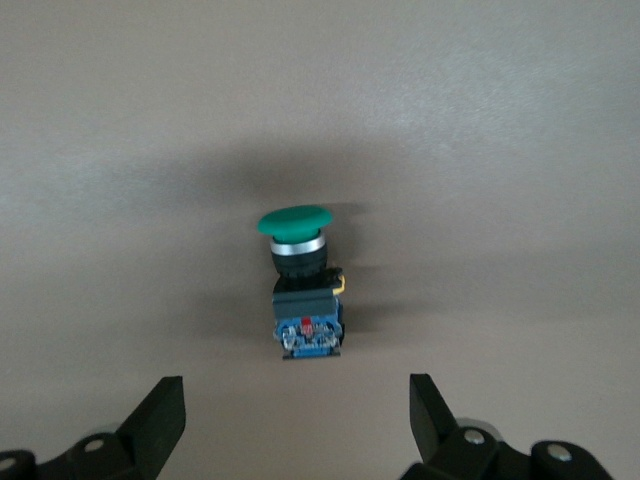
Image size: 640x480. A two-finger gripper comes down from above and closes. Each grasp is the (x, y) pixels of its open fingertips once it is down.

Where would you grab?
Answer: [[261, 281], [362, 271]]

